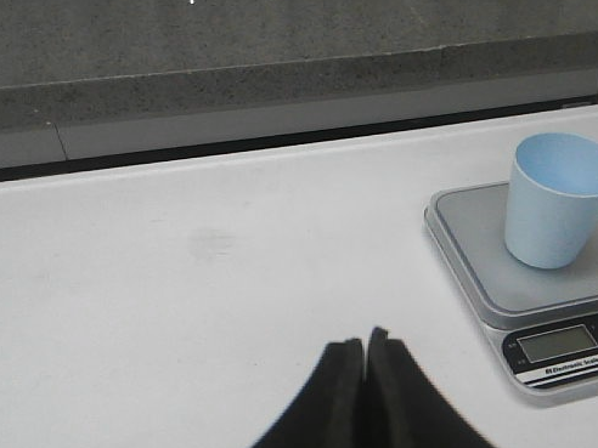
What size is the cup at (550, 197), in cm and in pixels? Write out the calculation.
Real size: about 10.0 cm
Endpoints: (516, 257), (585, 138)
Apparent size = sqrt((585 - 516)^2 + (257 - 138)^2) = 138 px
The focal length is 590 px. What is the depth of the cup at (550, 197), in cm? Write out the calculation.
Distance from the camera = focal length * real size / apparent size = 590 * 10.0 / 138 = 42.8 cm
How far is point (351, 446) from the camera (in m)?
0.086
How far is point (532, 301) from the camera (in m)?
0.435
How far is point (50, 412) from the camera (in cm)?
39.8
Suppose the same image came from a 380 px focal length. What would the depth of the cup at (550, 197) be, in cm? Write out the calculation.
Distance from the camera = focal length * real size / apparent size = 380 * 10.0 / 138 = 27.5 cm
